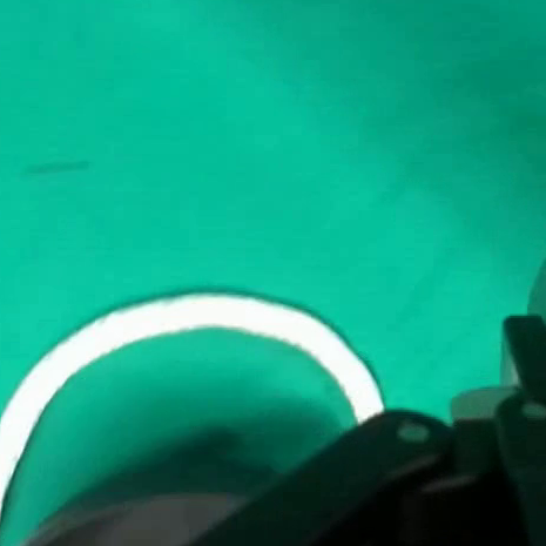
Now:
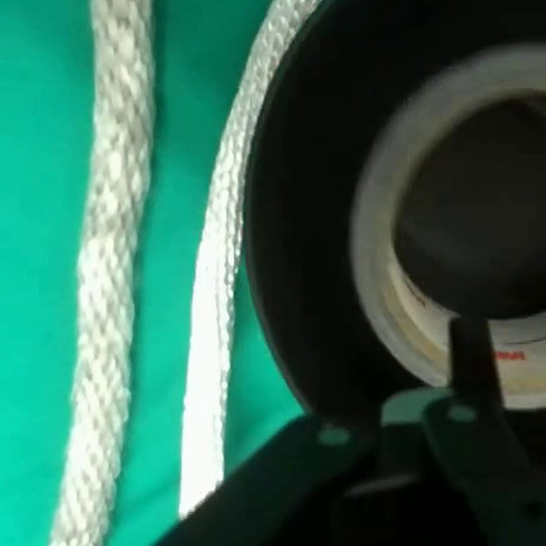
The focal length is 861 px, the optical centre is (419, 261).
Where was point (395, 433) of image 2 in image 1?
on the gripper
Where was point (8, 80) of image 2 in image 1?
out of view
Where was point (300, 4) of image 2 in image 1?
[7, 453]
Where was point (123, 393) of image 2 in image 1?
out of view
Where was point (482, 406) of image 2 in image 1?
on the gripper
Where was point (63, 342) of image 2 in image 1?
out of view
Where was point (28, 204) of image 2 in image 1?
out of view
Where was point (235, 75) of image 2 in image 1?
out of view
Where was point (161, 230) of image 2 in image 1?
out of view
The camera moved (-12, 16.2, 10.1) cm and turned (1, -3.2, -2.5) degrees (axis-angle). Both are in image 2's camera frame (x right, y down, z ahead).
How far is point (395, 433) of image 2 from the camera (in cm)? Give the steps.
Match in image 1: it moves with the camera, so can't triangulate
Estimated depth ≈ 12.7 cm
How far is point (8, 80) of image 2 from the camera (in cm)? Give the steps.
Match in image 1: out of view, so can't triangulate
Estimated depth ≈ 27.2 cm
